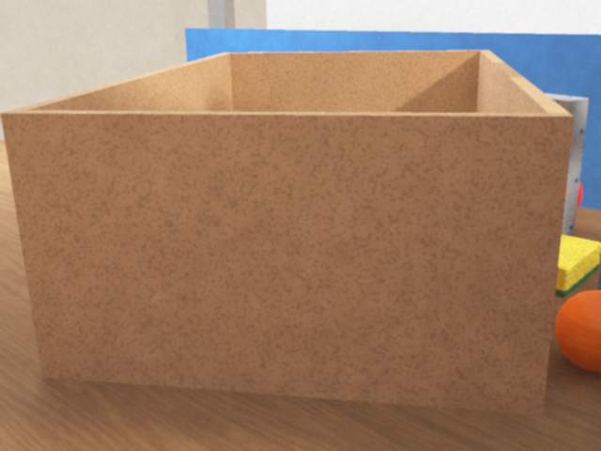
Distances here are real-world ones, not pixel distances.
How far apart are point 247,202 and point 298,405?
16.1 centimetres

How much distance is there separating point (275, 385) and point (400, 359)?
10.1 cm

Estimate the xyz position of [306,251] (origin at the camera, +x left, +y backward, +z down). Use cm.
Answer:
(-0.4, -49.2, 1.9)

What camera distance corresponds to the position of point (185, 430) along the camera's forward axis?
0.49 m

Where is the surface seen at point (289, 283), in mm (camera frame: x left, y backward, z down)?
(8, -502, 43)

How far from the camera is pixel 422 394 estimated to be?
1.680 feet

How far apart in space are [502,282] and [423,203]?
3.11 inches

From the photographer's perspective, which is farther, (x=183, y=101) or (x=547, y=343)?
(x=183, y=101)

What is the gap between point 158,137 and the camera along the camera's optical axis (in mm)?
484

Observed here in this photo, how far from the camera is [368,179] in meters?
0.47

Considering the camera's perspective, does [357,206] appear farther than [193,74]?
No

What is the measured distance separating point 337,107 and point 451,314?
0.61m

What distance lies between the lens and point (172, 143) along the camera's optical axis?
19.02 inches

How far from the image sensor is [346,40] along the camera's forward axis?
1.54 metres

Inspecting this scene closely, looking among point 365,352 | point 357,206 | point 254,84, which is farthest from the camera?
point 254,84

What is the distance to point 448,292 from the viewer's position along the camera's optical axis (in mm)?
483

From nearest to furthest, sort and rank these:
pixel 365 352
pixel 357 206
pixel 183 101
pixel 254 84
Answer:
pixel 357 206 → pixel 365 352 → pixel 183 101 → pixel 254 84

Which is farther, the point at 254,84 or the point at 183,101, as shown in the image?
the point at 254,84

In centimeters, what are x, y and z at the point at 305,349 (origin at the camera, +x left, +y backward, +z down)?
(-0.4, -51.7, 9.5)

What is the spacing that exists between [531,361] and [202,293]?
24.7cm

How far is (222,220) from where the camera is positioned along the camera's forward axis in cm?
49.5

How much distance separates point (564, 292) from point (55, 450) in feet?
1.64

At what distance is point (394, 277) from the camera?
48.6cm
